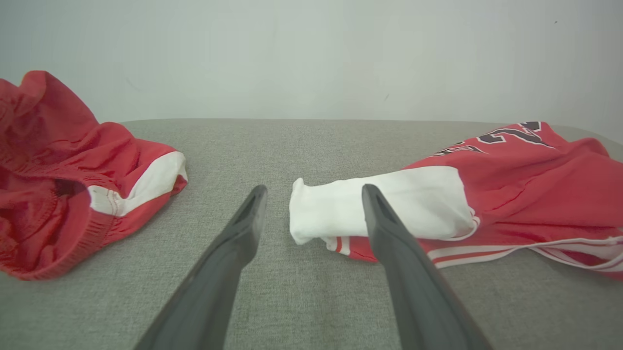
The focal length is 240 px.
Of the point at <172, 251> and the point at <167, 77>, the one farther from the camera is the point at <167, 77>.
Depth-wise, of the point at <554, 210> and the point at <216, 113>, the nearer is the point at <554, 210>.
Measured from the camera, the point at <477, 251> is 19.3 cm away.
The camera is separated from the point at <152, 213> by 20.4 cm.
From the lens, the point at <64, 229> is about 19.0 cm away.
